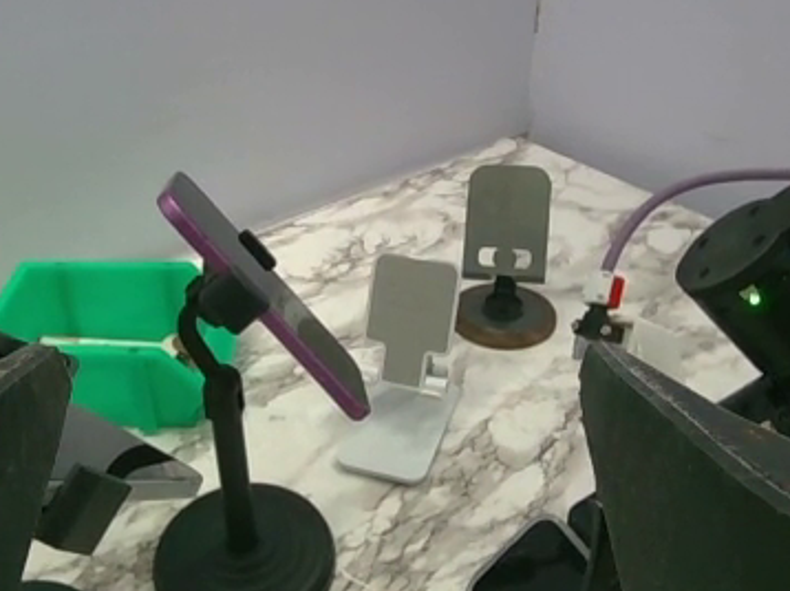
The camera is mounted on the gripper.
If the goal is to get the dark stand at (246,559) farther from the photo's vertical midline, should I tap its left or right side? Right
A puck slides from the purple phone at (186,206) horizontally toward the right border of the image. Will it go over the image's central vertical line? Yes
